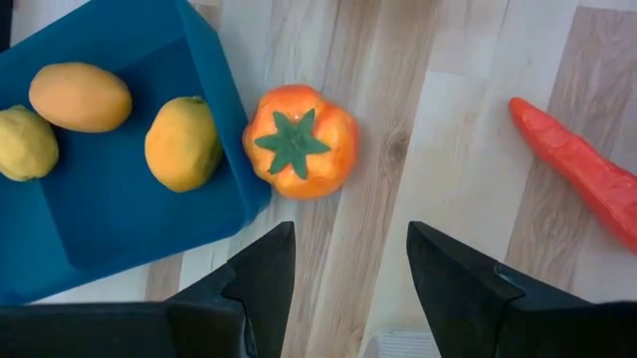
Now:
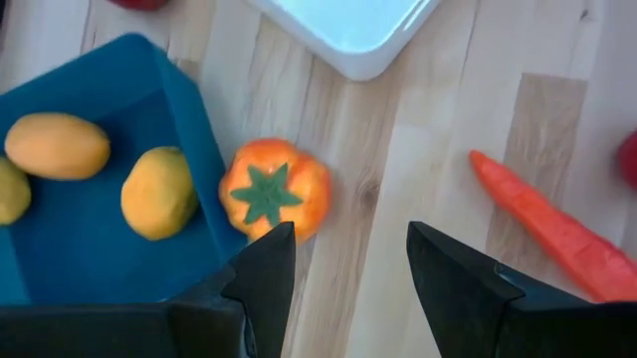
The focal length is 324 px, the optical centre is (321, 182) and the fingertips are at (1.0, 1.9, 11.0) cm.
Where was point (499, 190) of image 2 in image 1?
[540, 141]
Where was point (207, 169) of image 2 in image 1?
[230, 119]
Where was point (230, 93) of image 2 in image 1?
[251, 40]
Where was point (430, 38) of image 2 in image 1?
out of view
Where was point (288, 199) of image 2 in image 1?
[315, 146]
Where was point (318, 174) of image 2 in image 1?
[345, 122]
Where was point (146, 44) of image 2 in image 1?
out of view
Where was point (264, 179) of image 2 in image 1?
[290, 126]
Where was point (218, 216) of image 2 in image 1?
[243, 166]
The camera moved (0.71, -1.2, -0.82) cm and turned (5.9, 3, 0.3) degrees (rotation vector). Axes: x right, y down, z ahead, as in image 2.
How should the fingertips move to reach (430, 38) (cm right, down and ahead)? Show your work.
In image 1: out of view, so can't triangulate
Estimated depth ≈ 25.6 cm
Right of the camera ≈ 8.7 cm
Down from the camera ≈ -11.5 cm
Offset = (right, down, depth) − fingertips = (8.7, -11.5, 25.6) − (1.0, 1.9, 11.0) = (7.7, -13.4, 14.6) cm
Is that point where the fingertips would close? no
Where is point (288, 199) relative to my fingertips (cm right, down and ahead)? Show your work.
In image 1: (315, 146)
Lens distortion: small
With the camera's turn undone = (315, 146) rotated by (-5.9, -3, -0.3) degrees = (298, 180)
Disparity in y = 180 − 199 = -19 px
Pixels from centre = 180 − 182 = -2 px
Depth = (focal length × move down − pixels from centre × move ahead) / disparity = (324 × (-1.2) − (-2) × (-0.82)) / (-19) = (-388.8 − 1.64) / (-19) = -390.44 / (-19) = 20.5 cm
Right of the camera = (x − centre x) × depth / focal length = (288 − 321) × 20.5 / 324 = -2.1 cm
Down from the camera = (y − centre y) × depth / focal length = (199 − 182) × 20.5 / 324 = 1.1 cm
Offset = (right, down, depth) − fingertips = (-2.1, 1.1, 20.5) − (1.0, 1.9, 11.0) = (-3.1, -0.8, 9.5) cm
Is that point where the fingertips would close? no
